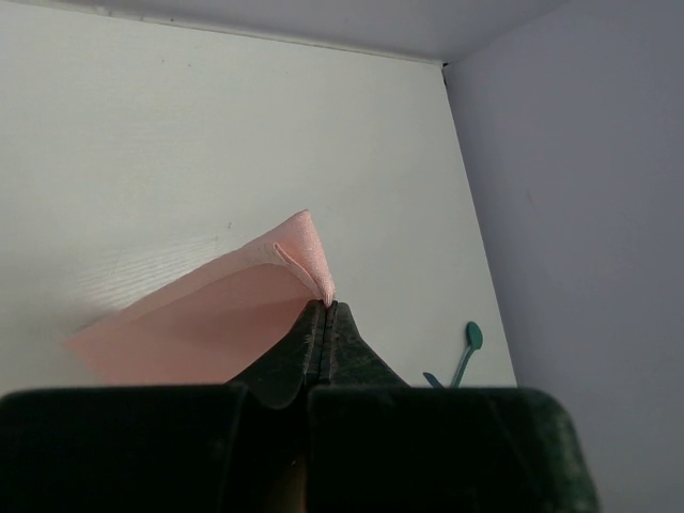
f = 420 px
What is the depth value of point (x=361, y=190)?
=> approximately 52.7 cm
Quick one: point (x=344, y=198) nearer the lens than point (x=140, y=143)?
=> no
Is point (x=30, y=207) less than 20 cm out from the lens?
=> no
Does point (x=108, y=129) or point (x=355, y=168) sit farther from the camera?
=> point (x=355, y=168)
Between point (x=355, y=168) and point (x=30, y=207), what's the distance?
=> approximately 34.0 cm
How far does point (x=124, y=211) lie from the point of view of this shot?
=> approximately 33.6 cm
